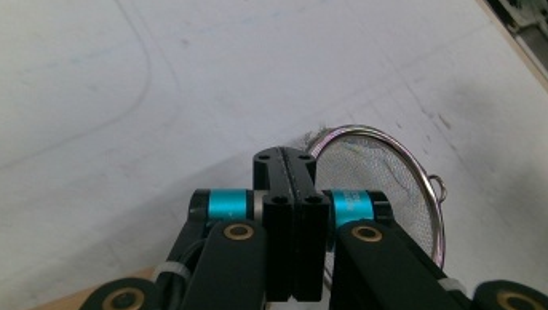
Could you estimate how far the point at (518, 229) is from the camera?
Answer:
about 19.9cm
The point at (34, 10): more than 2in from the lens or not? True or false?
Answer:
true
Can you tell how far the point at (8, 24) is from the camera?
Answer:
about 9.8cm
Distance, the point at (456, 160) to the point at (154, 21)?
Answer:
about 16.8cm
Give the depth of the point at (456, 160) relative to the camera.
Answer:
about 19.6cm
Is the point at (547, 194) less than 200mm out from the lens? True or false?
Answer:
false
